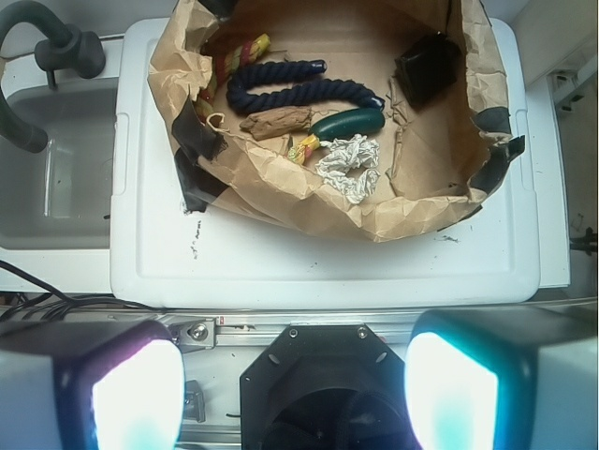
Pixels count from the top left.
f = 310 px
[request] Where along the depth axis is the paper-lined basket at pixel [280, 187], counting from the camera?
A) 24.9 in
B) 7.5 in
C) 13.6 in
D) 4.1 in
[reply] B
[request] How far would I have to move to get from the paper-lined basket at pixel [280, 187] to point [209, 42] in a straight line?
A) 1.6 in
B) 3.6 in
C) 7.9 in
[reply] C
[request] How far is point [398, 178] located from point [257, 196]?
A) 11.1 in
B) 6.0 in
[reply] B
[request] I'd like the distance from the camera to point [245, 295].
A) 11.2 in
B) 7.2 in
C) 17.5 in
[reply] A
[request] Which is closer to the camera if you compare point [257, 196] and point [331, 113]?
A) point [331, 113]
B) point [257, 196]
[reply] B
